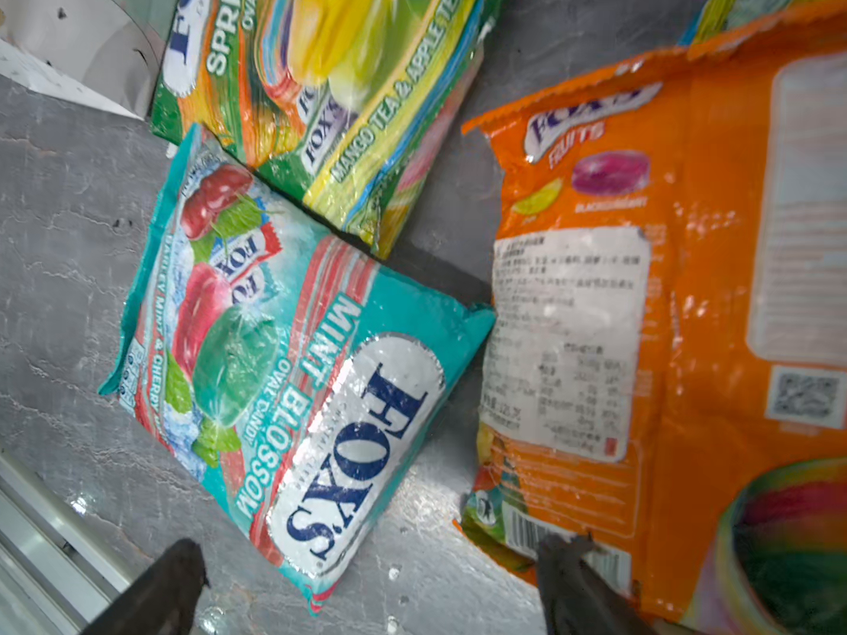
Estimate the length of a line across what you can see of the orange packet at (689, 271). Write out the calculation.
True size ≈ 13.1 cm
Opposite edges: (689, 47), (689, 625)
Apparent size = 625 - 47 = 578 px
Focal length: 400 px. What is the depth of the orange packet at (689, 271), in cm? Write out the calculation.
Distance from the camera = focal length · true size / apparent size = 400 · 13.1 / 578 = 9.1 cm
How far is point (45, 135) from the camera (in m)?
0.245
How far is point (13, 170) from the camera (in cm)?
25.6
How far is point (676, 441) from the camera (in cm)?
9.9
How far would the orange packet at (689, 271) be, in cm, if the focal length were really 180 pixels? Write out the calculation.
Distance from the camera = focal length · true size / apparent size = 180 · 13.1 / 578 = 4.1 cm
